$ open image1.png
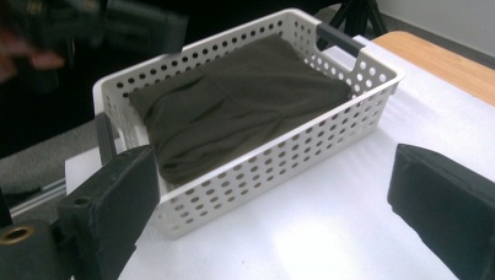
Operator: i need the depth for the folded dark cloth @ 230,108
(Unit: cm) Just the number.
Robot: 30.5
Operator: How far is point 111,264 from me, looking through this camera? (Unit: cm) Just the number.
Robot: 6.4
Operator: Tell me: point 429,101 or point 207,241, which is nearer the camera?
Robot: point 207,241
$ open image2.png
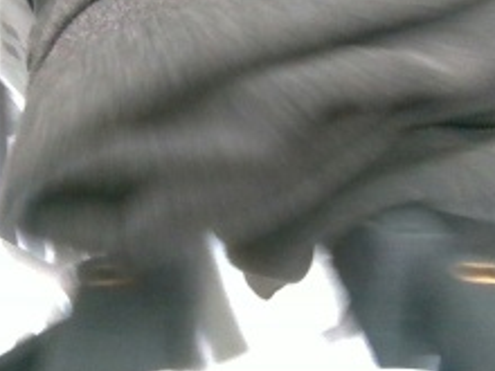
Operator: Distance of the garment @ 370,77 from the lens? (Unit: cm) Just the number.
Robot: 7.0
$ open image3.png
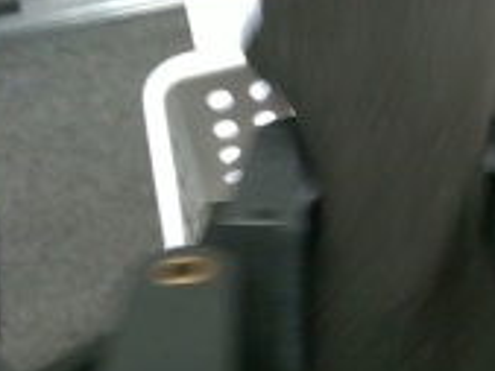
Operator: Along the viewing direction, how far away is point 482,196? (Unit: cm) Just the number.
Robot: 9.7
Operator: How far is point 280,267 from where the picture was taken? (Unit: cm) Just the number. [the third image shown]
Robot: 7.8
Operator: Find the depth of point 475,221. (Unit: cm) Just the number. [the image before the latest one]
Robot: 8.0
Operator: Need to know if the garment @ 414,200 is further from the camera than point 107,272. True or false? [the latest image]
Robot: false
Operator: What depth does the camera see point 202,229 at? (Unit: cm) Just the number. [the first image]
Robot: 27.4
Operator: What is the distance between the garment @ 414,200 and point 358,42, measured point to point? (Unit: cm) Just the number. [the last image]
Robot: 2.9
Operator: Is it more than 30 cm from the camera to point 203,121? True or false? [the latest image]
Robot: false
